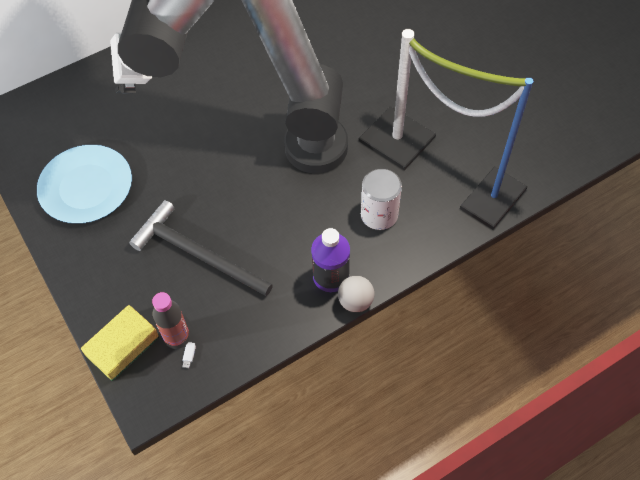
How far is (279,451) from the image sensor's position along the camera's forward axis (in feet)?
7.143

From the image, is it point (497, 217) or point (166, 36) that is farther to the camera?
point (497, 217)

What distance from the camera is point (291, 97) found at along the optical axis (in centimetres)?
151.6

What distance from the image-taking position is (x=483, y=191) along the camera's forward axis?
1613 mm

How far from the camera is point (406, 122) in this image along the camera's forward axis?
1704 mm

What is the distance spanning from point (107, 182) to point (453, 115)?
2.417ft

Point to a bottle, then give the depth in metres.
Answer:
(170, 321), 1.379 metres

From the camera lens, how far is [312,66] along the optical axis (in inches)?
57.21

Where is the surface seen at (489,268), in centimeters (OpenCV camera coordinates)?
(51.0, 8.6, 244.3)

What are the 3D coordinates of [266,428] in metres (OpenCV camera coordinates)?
(-0.146, 0.513, 2.209)

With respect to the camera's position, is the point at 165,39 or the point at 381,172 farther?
the point at 381,172

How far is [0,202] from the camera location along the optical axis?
2.596m

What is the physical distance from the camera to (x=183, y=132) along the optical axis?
1.720 m

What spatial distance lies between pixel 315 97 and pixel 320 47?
1.224 feet

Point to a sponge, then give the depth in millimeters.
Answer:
[120,342], 1442 millimeters

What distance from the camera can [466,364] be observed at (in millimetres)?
2291

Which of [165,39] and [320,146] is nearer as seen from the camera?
[165,39]

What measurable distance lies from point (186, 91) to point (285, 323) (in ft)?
1.973

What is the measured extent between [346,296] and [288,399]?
87.3 centimetres
